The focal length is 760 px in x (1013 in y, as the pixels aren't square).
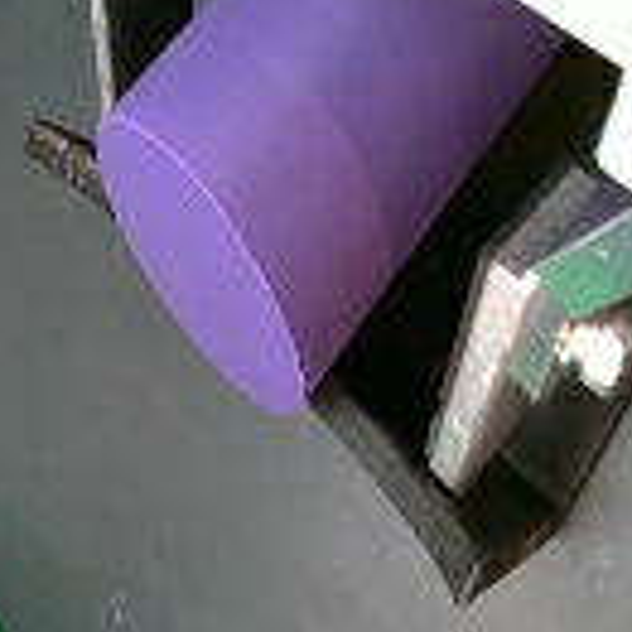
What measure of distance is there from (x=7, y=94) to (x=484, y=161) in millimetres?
184

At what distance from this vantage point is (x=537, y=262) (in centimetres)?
10.8

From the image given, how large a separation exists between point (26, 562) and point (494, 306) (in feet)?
0.691

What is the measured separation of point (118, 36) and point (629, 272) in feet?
0.323

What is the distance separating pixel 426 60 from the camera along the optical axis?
12.6cm

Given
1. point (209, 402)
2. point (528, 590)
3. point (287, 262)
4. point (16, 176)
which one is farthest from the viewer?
point (16, 176)

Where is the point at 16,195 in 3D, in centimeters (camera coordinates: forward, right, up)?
(27.6, -11.1, 3.4)

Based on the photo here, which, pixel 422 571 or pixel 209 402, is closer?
pixel 422 571

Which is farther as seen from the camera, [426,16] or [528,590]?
[528,590]

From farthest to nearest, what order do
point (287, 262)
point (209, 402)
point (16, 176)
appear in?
1. point (16, 176)
2. point (209, 402)
3. point (287, 262)

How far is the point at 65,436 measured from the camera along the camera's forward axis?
0.847 feet

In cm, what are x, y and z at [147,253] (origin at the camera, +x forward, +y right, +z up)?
(14.4, -3.2, 0.9)

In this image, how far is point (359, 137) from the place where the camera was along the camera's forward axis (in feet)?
0.393

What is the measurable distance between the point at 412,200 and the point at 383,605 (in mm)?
103

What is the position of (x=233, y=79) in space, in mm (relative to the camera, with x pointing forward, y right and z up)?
(117, -13, 27)

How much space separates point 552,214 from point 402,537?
0.342ft

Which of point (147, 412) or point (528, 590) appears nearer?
point (528, 590)

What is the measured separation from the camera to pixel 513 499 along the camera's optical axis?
0.518 ft

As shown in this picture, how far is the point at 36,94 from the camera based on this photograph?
0.899ft

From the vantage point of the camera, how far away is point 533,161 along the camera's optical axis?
18.6 centimetres

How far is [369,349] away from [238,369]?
0.175ft

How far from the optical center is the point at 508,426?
0.133 metres

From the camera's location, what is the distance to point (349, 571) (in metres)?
0.207
